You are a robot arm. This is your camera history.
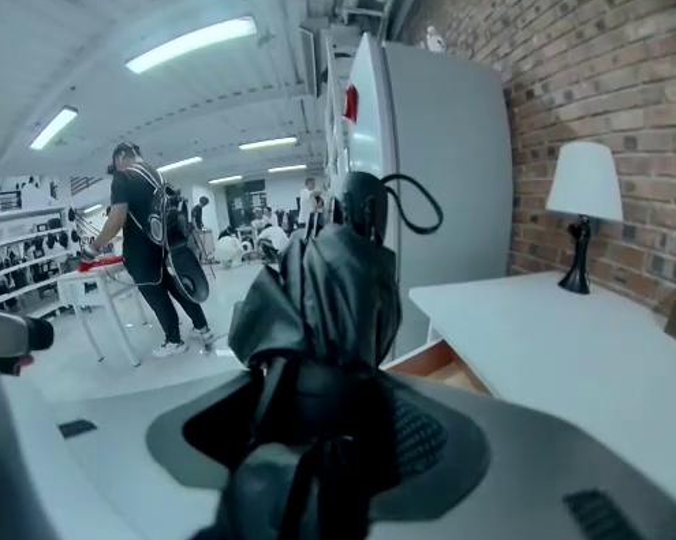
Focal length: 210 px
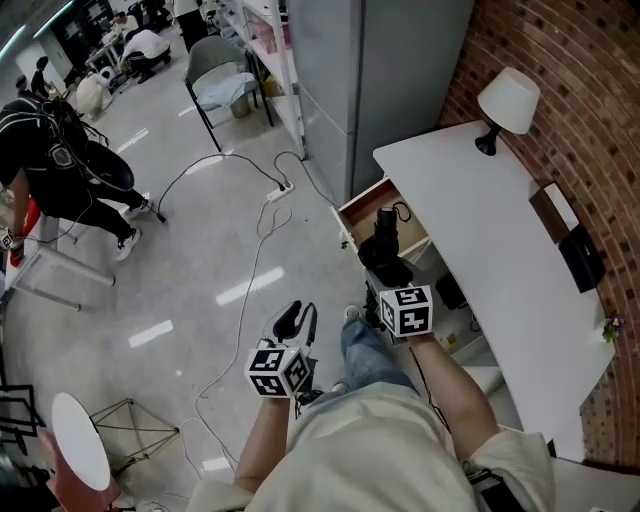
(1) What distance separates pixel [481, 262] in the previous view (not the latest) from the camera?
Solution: Looks like 705mm.
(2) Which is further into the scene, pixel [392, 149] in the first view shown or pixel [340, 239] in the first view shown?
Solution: I think pixel [392, 149] in the first view shown.
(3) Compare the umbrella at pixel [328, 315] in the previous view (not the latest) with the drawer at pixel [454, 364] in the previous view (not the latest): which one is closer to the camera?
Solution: That would be the umbrella.
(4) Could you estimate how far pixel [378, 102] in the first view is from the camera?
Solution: I'd say 514mm.
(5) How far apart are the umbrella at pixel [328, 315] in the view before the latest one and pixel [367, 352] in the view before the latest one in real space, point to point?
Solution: It comes to 22mm.
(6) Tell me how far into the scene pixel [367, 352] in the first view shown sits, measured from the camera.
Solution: 81mm.
